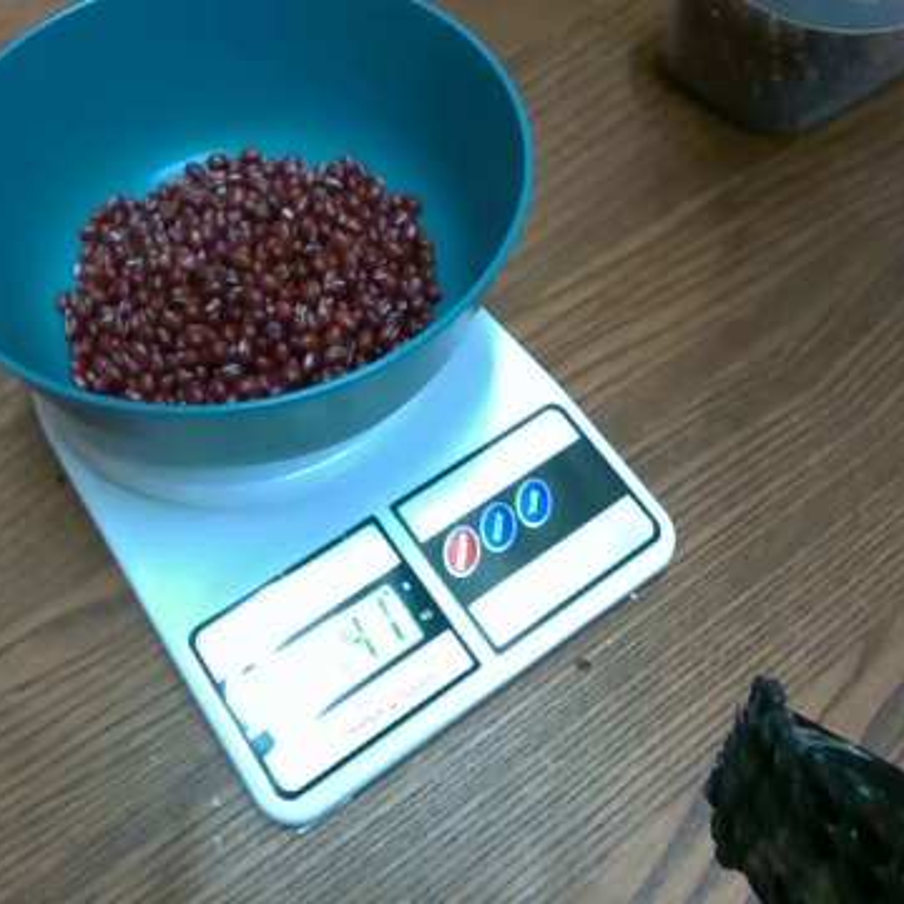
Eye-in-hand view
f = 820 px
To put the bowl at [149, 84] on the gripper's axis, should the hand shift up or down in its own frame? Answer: up
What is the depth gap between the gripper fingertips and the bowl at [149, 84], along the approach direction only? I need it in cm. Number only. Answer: 23.3
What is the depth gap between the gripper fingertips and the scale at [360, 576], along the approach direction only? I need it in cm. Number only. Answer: 13.6
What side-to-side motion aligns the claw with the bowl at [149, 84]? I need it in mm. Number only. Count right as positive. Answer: -68
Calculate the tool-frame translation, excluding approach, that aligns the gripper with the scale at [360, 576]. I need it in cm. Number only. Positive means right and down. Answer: [0.4, 7.0]
